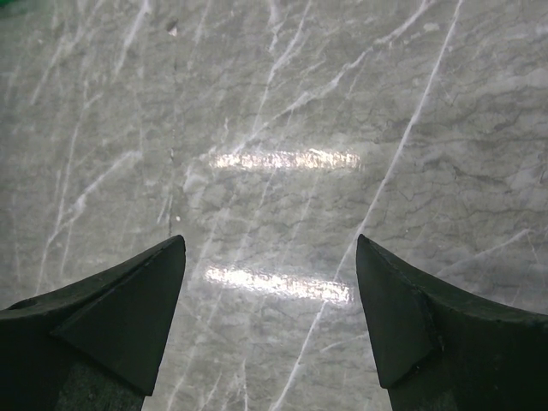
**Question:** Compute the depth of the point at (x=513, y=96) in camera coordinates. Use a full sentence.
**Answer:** Seen from the camera, the point at (x=513, y=96) lies at a depth of 191 mm.

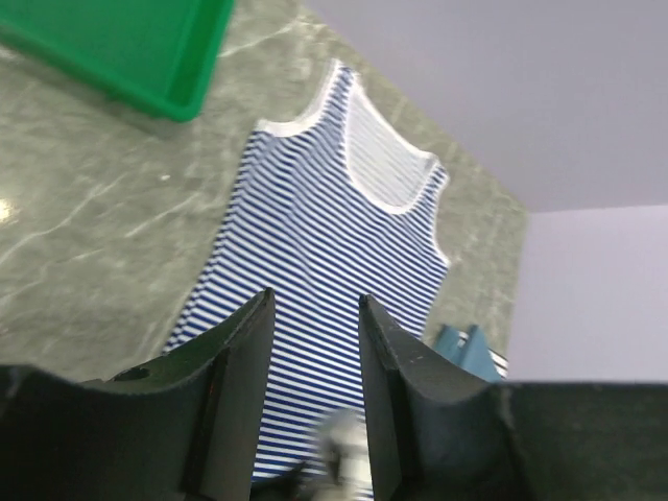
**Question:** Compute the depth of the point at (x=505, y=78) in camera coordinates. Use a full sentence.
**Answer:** Seen from the camera, the point at (x=505, y=78) lies at a depth of 552 mm.

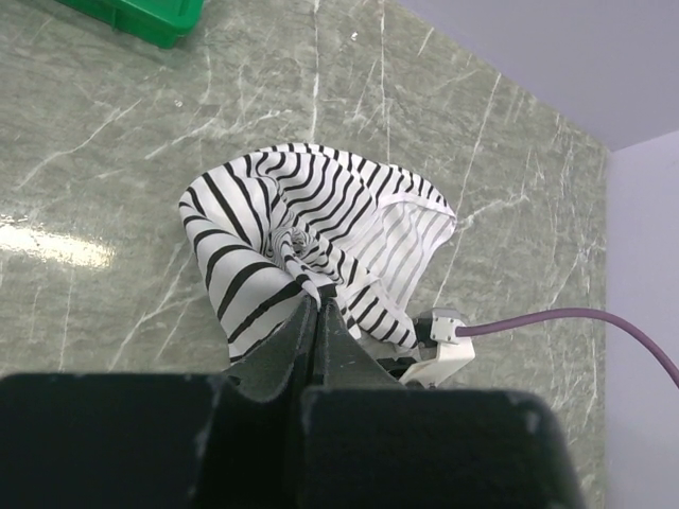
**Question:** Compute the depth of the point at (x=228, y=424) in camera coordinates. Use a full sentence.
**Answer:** Seen from the camera, the point at (x=228, y=424) lies at a depth of 40 mm.

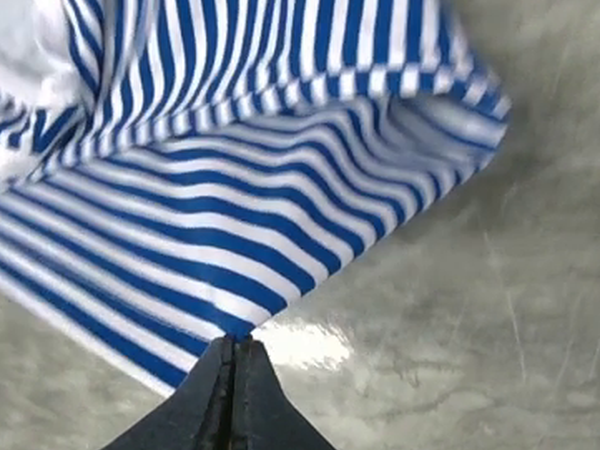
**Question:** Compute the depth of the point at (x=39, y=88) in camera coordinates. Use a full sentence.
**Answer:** Seen from the camera, the point at (x=39, y=88) lies at a depth of 268 mm.

